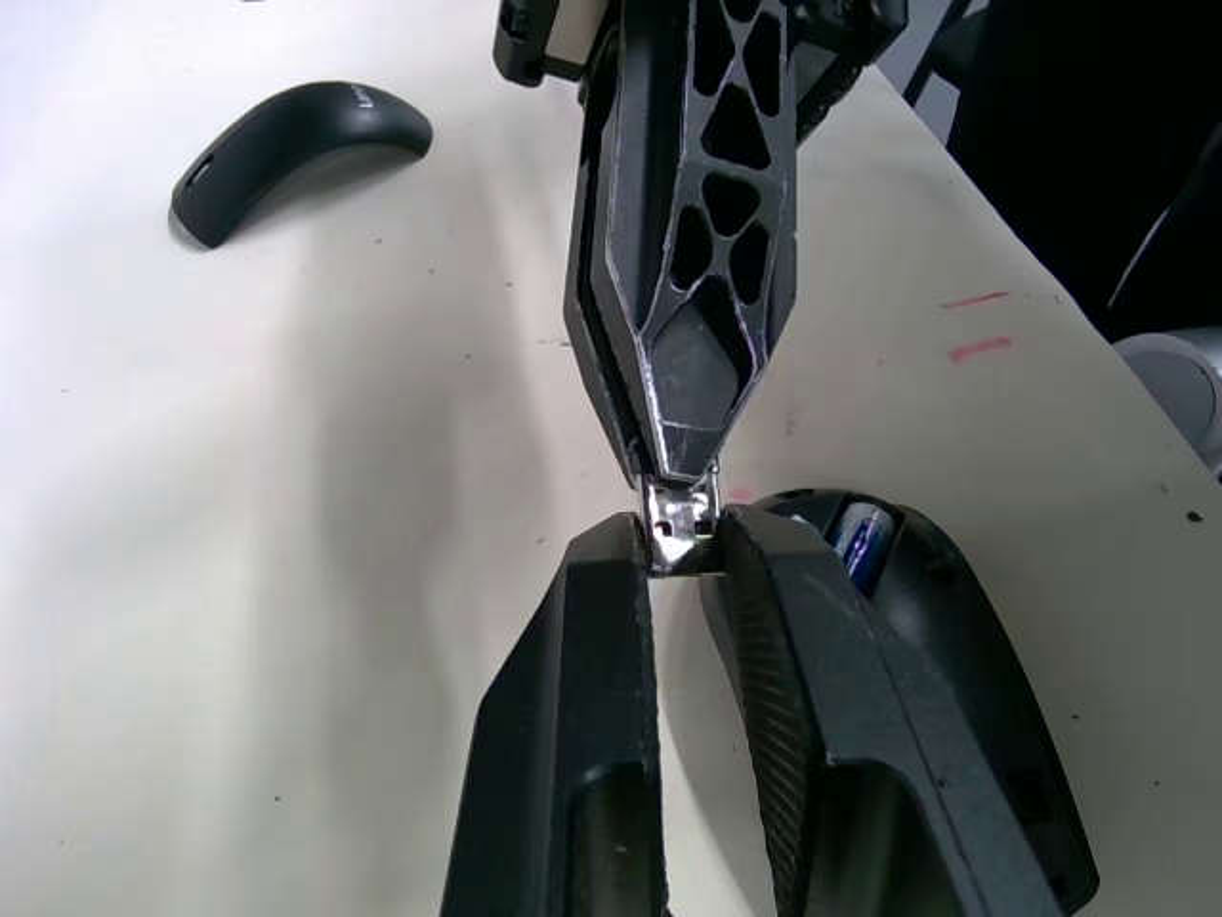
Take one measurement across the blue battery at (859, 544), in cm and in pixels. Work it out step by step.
Real span ≈ 1.2 cm
Edge pixels: (835, 532), (884, 557)
Span in pixels = √((884 - 835)² + (557 - 532)²) = 55 px
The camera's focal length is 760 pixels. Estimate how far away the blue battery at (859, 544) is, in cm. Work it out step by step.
Depth = focal length · real span / span in pixels = 760 · 1.2 / 55 = 16.6 cm
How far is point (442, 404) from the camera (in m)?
0.239
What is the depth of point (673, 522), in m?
0.095
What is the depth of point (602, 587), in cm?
7.9
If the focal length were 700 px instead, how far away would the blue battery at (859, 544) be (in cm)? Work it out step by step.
Depth = focal length · real span / span in pixels = 700 · 1.2 / 55 = 15.3 cm
